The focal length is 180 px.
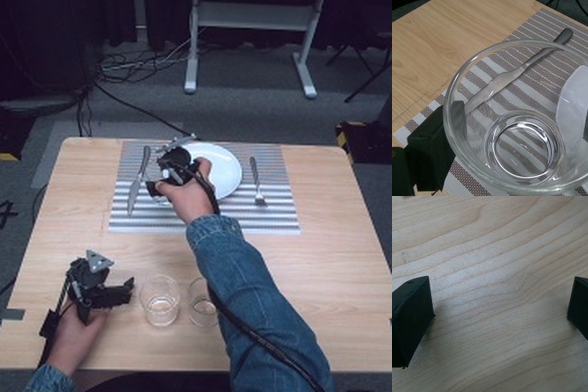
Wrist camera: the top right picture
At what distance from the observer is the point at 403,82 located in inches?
9.80

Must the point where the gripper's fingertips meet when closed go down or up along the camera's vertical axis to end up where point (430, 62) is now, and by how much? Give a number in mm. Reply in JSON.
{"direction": "up", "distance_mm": 57}

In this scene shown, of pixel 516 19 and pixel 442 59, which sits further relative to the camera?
pixel 516 19

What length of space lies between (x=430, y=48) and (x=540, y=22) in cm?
17.9

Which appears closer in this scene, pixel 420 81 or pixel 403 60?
pixel 420 81

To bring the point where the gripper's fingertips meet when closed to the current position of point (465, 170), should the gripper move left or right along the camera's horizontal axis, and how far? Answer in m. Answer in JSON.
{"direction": "left", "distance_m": 0.046}

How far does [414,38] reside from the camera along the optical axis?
28.7 cm

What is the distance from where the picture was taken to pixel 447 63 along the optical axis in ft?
0.847

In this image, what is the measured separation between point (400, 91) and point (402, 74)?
26 millimetres

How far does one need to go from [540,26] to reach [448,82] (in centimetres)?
17.1

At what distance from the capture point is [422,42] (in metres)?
0.281

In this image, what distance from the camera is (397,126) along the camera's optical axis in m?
0.220

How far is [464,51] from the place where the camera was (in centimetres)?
26.6

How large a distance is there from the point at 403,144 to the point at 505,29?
21.4cm

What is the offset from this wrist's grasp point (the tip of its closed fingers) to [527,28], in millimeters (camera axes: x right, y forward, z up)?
(40, 170, 119)

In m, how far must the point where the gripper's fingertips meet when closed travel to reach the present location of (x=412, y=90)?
0.179

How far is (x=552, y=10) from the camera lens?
0.977ft

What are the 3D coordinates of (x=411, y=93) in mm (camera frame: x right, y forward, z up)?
(-100, 240, 6)

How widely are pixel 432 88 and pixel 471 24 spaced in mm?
128

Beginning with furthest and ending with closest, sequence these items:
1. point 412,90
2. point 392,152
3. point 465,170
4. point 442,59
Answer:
1. point 442,59
2. point 412,90
3. point 465,170
4. point 392,152

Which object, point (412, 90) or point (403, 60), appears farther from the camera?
point (403, 60)

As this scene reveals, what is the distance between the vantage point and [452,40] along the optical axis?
278 millimetres

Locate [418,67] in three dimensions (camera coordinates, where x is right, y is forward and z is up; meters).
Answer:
(-0.098, 0.259, 0.043)

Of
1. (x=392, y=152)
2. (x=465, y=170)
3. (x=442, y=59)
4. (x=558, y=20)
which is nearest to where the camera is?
(x=392, y=152)

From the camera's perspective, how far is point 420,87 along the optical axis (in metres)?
0.243

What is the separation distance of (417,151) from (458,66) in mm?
198

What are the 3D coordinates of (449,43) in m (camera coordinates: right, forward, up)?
(-0.060, 0.276, 0.082)
